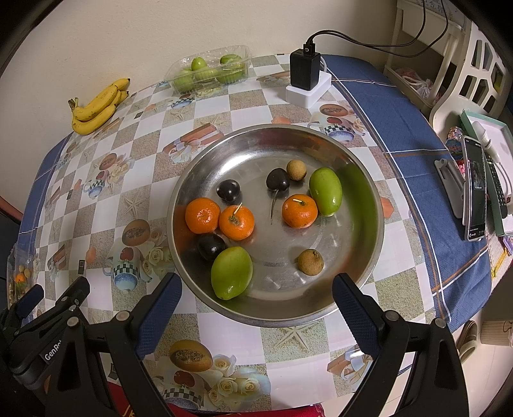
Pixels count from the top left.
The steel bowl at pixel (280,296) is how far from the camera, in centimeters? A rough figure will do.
19 centimeters

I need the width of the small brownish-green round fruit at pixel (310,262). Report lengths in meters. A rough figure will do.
0.03 meters

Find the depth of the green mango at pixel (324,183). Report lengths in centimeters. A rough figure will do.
19 centimeters

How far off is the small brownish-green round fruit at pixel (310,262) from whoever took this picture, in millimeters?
181 millimeters

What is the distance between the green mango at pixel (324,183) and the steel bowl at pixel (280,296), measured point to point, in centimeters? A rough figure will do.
12 centimeters

